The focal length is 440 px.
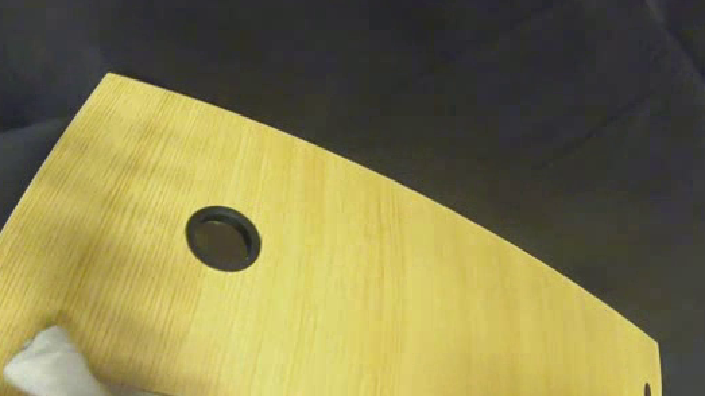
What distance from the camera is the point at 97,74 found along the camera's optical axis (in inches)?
13.17

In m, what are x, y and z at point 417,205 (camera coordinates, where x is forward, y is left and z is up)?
(0.479, -0.073, -0.007)

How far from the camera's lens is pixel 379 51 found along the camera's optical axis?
330 mm

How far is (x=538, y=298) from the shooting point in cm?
52.5

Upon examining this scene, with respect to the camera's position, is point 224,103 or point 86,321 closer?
point 86,321

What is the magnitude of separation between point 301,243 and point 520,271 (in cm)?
32.6

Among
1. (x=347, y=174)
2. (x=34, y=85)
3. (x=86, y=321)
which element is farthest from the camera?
(x=347, y=174)

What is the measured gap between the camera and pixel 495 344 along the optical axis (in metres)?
0.422

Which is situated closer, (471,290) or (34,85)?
(34,85)

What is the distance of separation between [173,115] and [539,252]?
0.491 m

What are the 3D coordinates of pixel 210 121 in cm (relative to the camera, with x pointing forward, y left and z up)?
(38.6, 12.8, 8.4)

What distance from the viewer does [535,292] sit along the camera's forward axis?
527mm

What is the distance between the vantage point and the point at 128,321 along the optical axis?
0.230m

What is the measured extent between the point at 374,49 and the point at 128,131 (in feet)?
0.723

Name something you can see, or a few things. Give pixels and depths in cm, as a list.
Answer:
- wooden bench (391, 310): 36.4 cm

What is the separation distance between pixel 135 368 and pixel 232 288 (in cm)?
9.7

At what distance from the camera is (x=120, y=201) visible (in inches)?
11.20

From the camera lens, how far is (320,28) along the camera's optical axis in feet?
1.022
